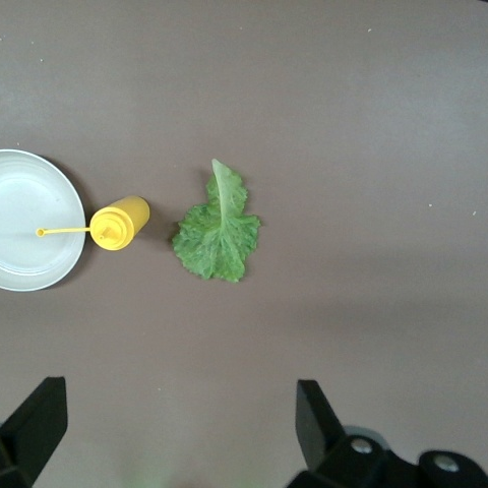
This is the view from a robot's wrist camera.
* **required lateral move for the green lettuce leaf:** Right
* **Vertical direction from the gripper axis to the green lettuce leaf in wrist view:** Up
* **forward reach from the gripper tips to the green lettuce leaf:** 0.391 metres
